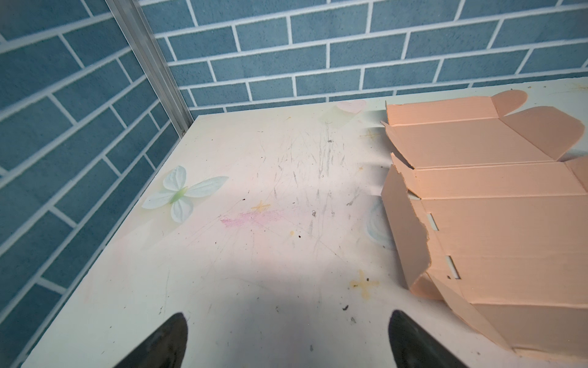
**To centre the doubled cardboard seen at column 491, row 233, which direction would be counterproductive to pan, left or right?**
left

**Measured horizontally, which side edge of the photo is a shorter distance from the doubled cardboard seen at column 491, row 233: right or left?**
right

